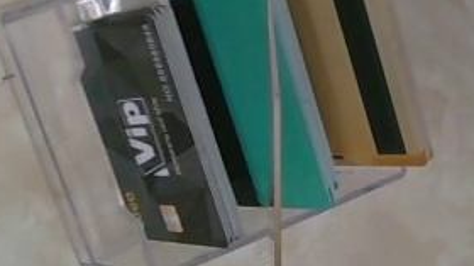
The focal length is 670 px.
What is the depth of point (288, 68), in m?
0.23
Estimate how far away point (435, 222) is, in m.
0.34
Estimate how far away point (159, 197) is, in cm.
24.7
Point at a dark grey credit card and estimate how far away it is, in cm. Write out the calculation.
Pixel: (127, 78)
Endpoints: (114, 16), (180, 242)
Apparent span = sqrt((180 - 114)**2 + (242 - 16)**2) = 235 px
True span ~ 8.7 cm
Depth = focal length * true span / apparent span = 670 * 8.7 / 235 = 24.8 cm
